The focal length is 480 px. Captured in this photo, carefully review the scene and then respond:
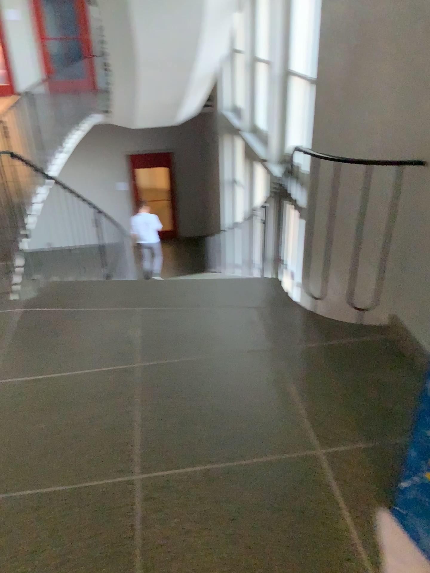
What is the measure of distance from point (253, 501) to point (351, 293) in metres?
1.53

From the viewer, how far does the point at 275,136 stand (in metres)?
4.99

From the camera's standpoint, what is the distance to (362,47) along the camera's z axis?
2719 millimetres

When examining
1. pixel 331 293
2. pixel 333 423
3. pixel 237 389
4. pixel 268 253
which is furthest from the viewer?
pixel 268 253

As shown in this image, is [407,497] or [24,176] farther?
[24,176]

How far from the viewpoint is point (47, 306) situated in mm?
2924

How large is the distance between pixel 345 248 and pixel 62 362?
195 centimetres

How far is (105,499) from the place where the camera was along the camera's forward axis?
175cm

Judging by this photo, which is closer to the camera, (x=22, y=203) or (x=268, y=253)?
(x=22, y=203)

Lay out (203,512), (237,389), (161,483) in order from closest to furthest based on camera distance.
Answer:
(203,512), (161,483), (237,389)

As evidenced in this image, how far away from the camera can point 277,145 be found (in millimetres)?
4945

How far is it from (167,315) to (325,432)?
3.89ft

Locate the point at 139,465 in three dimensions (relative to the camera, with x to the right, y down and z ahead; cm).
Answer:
(-30, 73, 187)

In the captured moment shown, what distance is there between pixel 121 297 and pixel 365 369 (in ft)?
4.97

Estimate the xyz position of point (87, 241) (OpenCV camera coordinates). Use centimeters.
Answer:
(-99, -30, 374)

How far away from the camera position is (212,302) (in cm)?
293

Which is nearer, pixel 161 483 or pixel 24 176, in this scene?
pixel 161 483

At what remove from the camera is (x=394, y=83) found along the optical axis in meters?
2.47

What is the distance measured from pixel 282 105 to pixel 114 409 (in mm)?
3718

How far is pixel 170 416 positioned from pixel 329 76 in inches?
91.5

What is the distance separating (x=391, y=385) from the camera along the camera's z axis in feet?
7.34

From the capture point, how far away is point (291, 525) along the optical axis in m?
1.63

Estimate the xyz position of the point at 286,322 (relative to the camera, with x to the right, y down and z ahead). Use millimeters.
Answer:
(416, 241, 2729)
